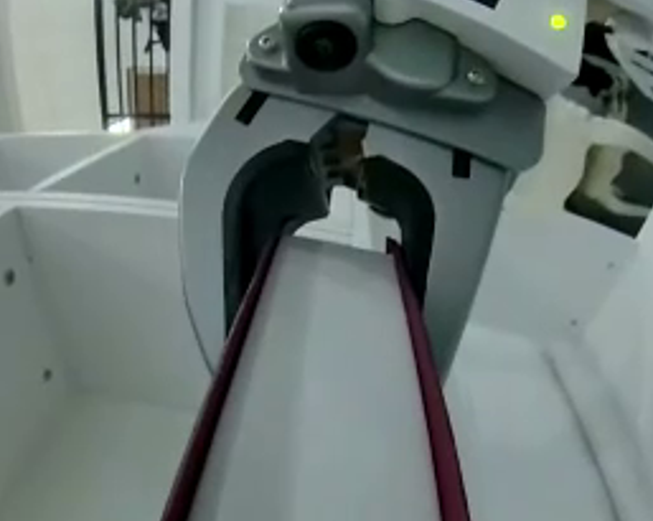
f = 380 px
Are the camera and the surface at 420,49 separated by more than 200 mm? True or false?
False.
Depth reading at the surface at 339,514 in millimetres?
64
Please verify whether the lens is less than 60 mm from the surface at 285,85. True or false?
False.
depth from camera for the surface at 151,367
In millimetres, please.
379
Where along the depth axis is the surface at 288,184, counting from the camera in millimetres?
154
Of the surface at 171,133 and the surface at 77,402, which sits deeper in the scene?
surface at 171,133
